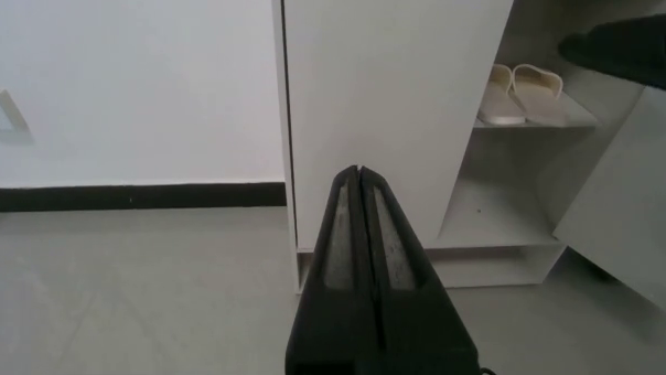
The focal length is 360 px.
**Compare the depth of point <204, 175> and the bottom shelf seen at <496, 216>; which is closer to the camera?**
the bottom shelf seen at <496, 216>

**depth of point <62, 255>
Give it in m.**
0.810 metres

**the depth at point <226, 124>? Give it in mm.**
791 millimetres

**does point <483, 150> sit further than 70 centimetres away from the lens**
yes

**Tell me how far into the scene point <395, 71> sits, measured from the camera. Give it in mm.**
437 millimetres

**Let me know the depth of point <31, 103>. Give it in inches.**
28.9 inches

